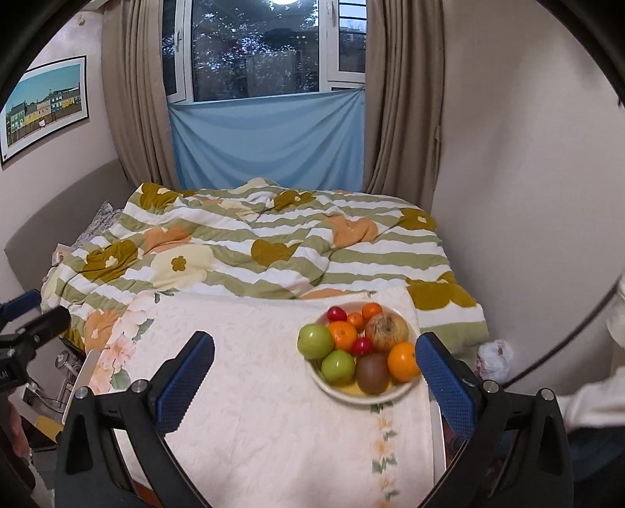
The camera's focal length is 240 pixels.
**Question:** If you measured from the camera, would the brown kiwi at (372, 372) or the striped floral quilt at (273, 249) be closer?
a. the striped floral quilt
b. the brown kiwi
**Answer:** b

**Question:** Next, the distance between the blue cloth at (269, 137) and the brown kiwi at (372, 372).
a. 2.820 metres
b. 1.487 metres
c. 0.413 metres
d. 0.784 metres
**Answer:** b

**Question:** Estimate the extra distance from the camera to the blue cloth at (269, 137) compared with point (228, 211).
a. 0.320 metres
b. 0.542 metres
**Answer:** a

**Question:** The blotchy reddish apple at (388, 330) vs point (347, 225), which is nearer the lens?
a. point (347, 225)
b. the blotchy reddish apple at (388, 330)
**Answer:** b

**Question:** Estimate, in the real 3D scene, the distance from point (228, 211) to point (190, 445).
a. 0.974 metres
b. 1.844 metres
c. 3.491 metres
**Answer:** a

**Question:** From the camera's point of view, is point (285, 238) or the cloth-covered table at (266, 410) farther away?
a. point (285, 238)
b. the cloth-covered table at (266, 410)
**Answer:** a

